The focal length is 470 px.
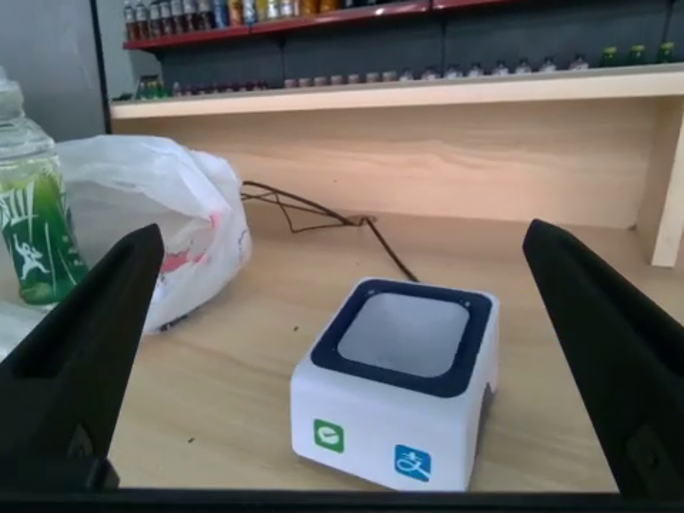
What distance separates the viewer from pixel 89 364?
0.253 feet

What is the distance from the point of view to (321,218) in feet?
2.247

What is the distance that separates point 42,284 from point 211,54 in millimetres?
2155

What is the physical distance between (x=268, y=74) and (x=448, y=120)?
1860 mm

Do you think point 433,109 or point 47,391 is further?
point 433,109

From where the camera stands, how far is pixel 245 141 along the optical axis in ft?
2.306

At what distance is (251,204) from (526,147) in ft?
1.362

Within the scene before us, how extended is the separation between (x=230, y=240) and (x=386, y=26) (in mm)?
1808

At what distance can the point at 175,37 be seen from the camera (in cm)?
218.4

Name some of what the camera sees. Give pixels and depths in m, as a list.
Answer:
- bottle (17, 193): 0.410 m
- scanner (408, 378): 0.234 m

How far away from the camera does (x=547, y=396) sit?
12.13 inches

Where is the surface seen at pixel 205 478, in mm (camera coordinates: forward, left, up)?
(260, 77, -125)

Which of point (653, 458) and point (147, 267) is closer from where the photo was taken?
point (653, 458)

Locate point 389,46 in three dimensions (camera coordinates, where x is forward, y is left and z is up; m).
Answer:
(2.008, -0.203, 0.900)

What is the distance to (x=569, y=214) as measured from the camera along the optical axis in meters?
0.575

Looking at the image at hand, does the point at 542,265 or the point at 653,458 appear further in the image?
the point at 542,265

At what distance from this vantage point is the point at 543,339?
0.365 meters

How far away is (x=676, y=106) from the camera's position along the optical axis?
1.438 ft
